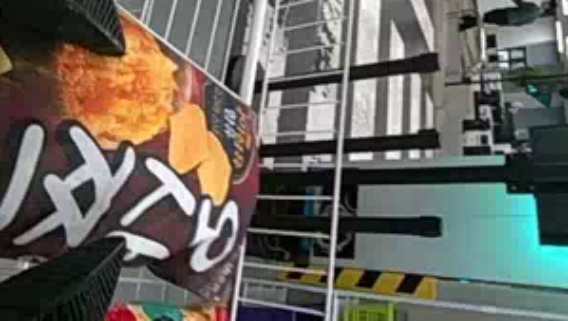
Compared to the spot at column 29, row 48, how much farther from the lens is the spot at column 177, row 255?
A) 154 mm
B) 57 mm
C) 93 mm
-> C
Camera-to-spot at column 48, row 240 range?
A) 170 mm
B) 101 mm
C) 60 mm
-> A
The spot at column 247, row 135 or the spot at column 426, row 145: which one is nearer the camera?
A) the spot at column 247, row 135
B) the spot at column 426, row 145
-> A
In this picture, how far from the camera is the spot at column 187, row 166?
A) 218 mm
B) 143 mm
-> A
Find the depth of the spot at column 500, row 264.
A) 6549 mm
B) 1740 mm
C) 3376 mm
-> B
